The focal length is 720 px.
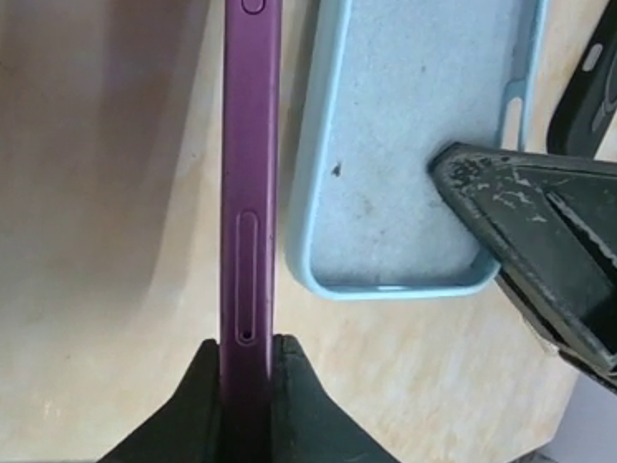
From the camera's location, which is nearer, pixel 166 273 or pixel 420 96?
pixel 166 273

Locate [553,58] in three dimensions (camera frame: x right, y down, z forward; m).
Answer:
(0.124, -0.088, 0.377)

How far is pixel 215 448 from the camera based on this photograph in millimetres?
86

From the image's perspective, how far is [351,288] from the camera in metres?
0.209

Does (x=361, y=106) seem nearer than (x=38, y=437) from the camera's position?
No

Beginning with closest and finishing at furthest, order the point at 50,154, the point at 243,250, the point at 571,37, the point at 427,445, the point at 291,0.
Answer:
the point at 243,250 < the point at 50,154 < the point at 291,0 < the point at 571,37 < the point at 427,445

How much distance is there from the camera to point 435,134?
0.222m

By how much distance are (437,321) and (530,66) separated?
6.45 inches

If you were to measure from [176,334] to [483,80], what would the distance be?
123 millimetres

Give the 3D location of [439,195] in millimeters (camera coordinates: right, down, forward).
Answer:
(40, -11, 225)

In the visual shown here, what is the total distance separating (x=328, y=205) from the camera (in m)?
0.204

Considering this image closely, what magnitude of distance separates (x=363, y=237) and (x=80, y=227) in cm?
8.8

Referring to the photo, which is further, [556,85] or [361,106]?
[556,85]

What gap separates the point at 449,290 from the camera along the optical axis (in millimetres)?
225

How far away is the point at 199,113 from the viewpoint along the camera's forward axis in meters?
0.174

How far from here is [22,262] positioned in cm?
14.3

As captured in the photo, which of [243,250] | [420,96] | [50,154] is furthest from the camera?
[420,96]

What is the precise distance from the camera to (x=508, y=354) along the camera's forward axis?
0.505 metres

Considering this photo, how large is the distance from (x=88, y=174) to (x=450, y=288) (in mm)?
121

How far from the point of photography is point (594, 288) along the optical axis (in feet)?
0.748

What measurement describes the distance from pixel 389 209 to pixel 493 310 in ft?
0.799

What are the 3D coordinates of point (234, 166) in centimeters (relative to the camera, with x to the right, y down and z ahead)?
(-1.0, -0.9, 9.8)

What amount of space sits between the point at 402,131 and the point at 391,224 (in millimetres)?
27
